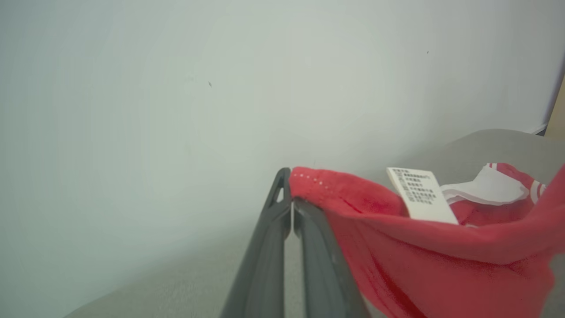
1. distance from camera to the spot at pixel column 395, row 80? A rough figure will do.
Roughly 56 centimetres
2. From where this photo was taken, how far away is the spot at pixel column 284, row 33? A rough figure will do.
Roughly 42 centimetres
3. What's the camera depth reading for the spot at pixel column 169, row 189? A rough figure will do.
Roughly 45 centimetres
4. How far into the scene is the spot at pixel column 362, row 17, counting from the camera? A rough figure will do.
Roughly 47 centimetres
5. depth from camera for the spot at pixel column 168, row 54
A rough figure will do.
Roughly 37 centimetres
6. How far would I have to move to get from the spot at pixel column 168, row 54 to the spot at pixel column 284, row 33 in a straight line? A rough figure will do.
Roughly 22 centimetres
